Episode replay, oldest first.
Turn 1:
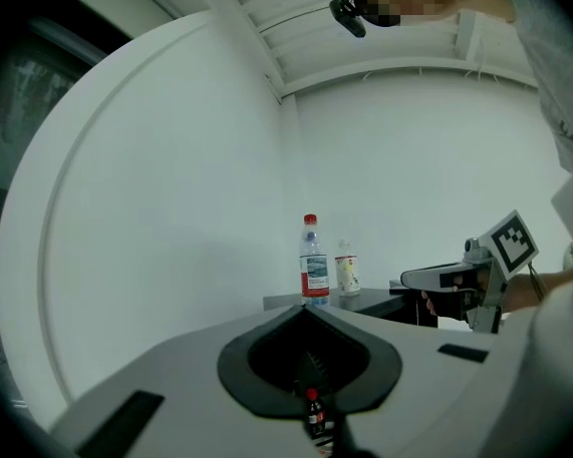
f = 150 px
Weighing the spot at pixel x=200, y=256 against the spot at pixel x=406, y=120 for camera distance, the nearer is the spot at pixel x=200, y=256.
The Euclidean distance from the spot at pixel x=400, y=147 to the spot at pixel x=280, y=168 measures 82.9 centimeters.
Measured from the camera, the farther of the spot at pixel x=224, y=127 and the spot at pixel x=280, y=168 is the spot at pixel x=280, y=168.
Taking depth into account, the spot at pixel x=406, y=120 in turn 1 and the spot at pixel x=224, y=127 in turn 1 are 121.6 centimeters apart.
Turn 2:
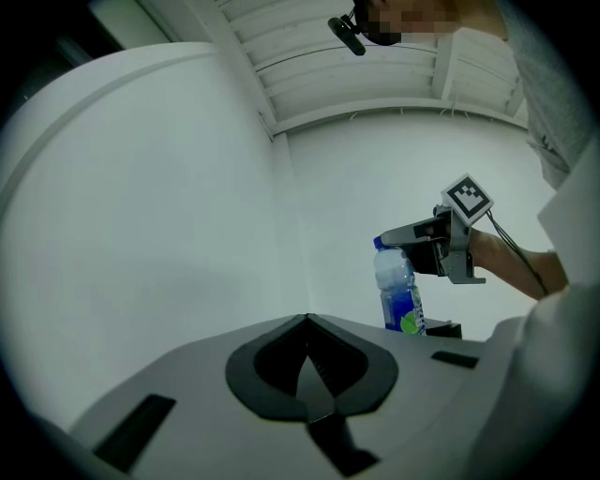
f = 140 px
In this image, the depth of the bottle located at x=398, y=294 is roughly 18.6 centimeters.
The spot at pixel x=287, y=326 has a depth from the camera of 9.1 centimeters.
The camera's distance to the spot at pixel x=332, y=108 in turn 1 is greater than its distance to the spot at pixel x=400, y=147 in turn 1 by 25.8 centimeters.
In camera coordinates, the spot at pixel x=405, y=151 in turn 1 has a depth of 74.6 centimeters.
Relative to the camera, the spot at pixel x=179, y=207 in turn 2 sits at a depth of 28.3 centimeters.
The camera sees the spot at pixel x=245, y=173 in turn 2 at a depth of 63.5 centimeters.
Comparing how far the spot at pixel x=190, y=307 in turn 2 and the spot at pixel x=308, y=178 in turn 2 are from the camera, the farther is the spot at pixel x=308, y=178 in turn 2.
